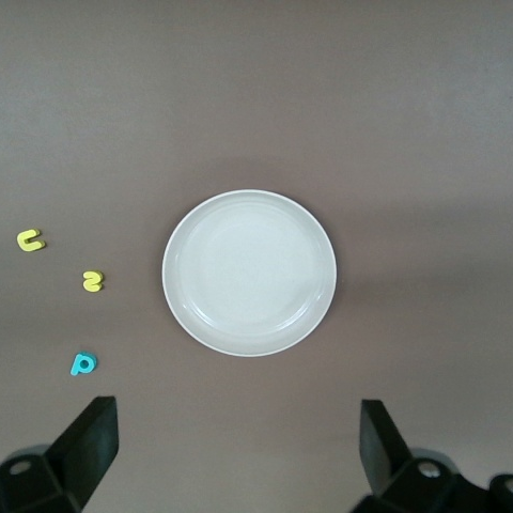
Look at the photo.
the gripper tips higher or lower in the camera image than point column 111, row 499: higher
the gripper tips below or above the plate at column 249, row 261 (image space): below
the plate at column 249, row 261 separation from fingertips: 33 centimeters
